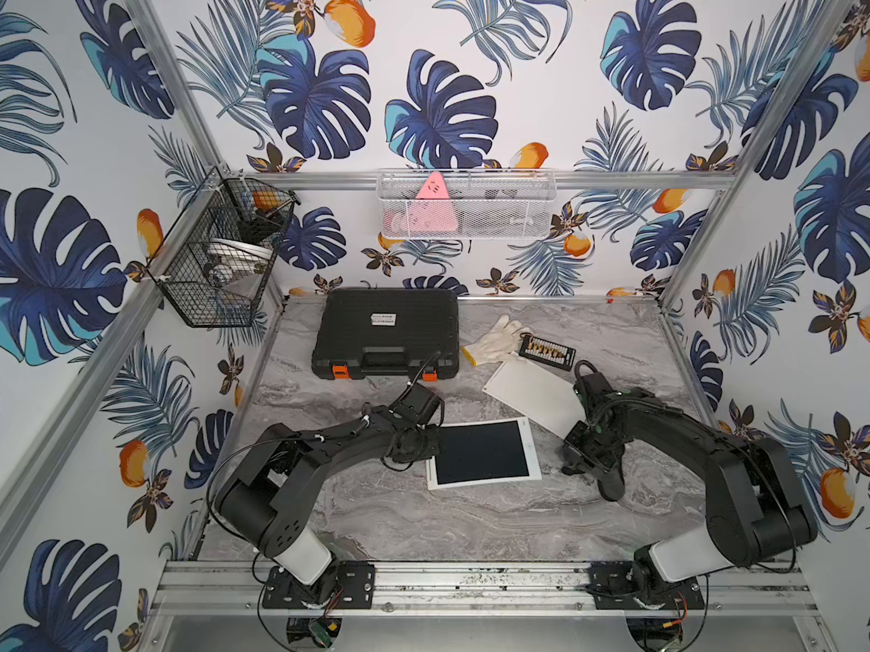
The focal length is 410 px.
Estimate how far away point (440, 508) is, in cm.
85.5
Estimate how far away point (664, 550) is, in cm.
64.5
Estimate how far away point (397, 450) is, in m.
0.672
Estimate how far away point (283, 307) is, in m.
1.251
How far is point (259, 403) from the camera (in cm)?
101.9
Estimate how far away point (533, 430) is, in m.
0.966
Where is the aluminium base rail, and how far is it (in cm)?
(226, 586), 77.1 cm
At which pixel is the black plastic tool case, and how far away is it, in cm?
(370, 334), 107.7 cm
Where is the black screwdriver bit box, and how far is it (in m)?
(560, 356), 1.088 m
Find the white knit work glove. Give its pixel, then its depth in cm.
(503, 339), 114.0 cm
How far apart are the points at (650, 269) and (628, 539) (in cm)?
76.9
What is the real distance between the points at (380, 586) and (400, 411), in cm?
34.3
